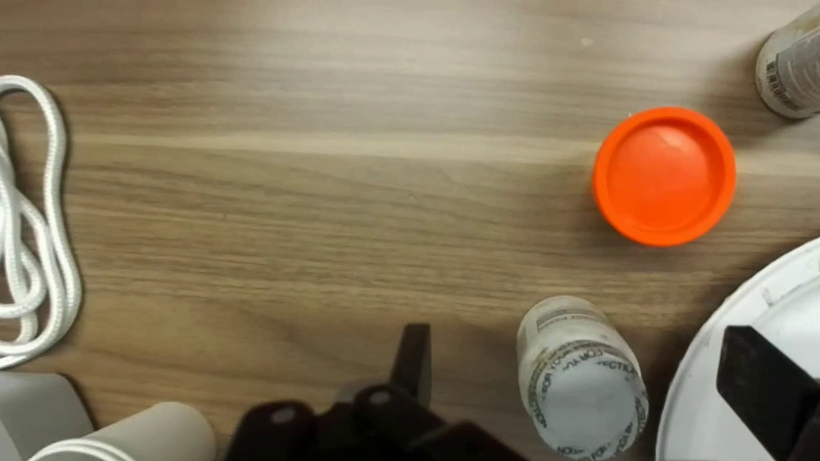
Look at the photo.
1. Hey, how wide's the orange lid? A rough figure will do.
0.05 m
